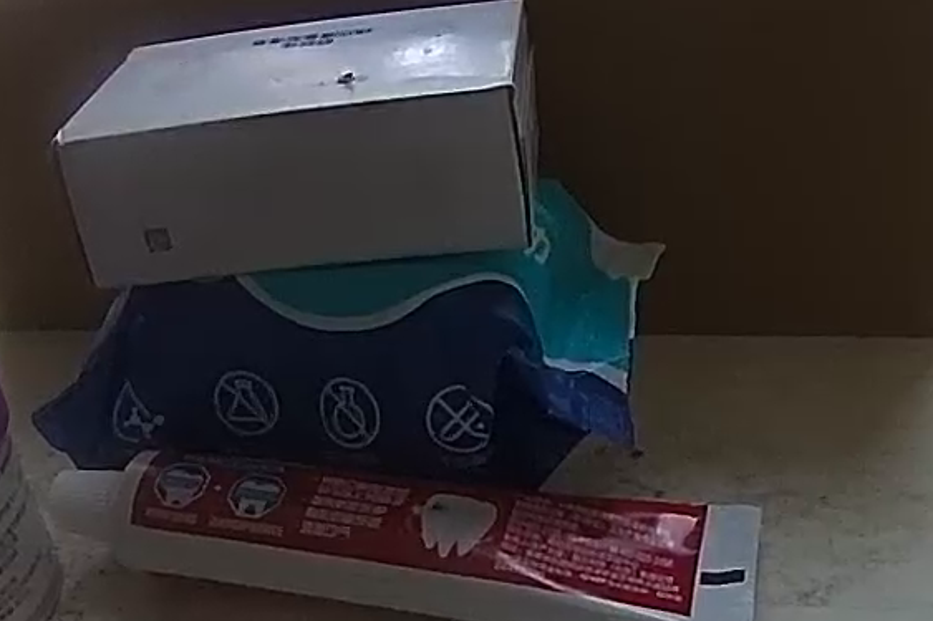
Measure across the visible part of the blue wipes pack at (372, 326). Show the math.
Actual size ≈ 12.7 cm
Opposite edges: (110, 315), (631, 338)
Size in pixels = √((631 - 110)² + (338 - 315)²) = 522 px
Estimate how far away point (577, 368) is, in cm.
27.6
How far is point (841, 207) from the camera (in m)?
0.33
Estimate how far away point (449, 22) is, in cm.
29.3
